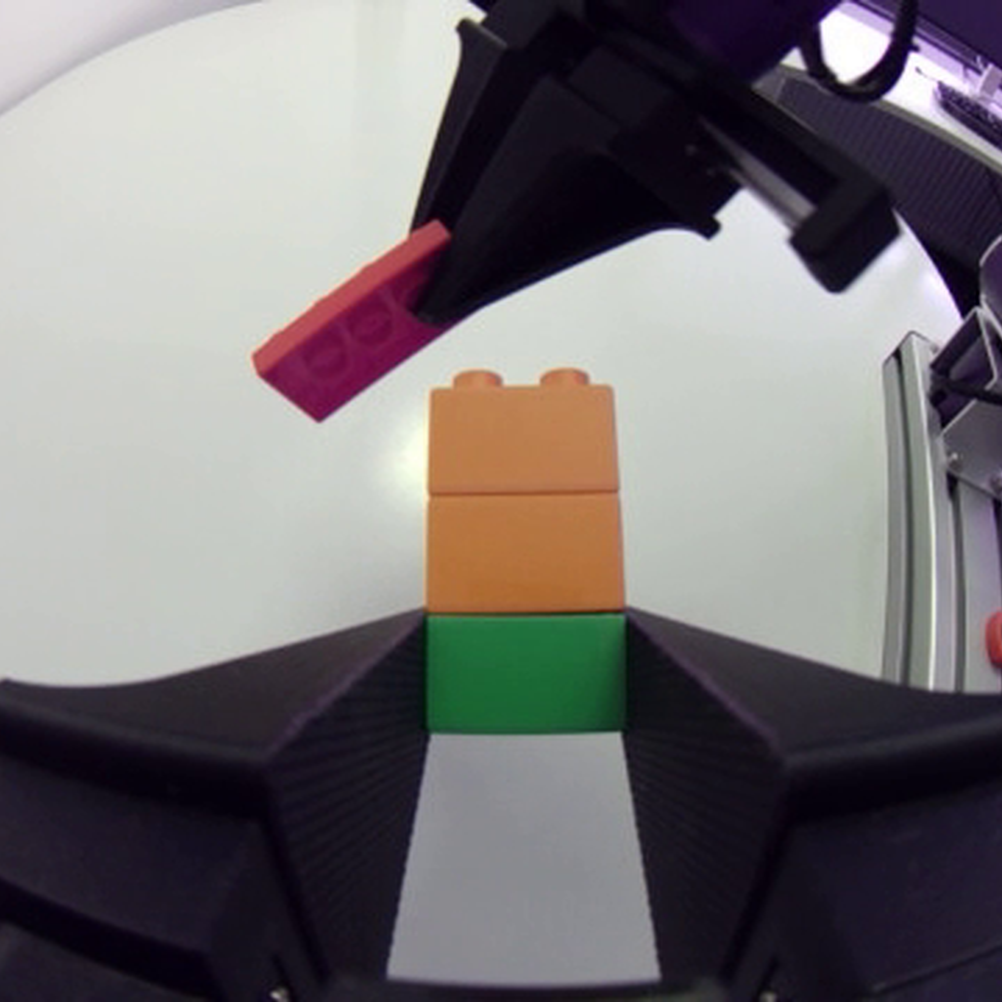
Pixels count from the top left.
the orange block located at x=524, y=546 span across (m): 0.019
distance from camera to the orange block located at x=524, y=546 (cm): 10.2
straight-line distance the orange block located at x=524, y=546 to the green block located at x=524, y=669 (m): 0.020
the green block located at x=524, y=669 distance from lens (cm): 9.7
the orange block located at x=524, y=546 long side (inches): 1.3
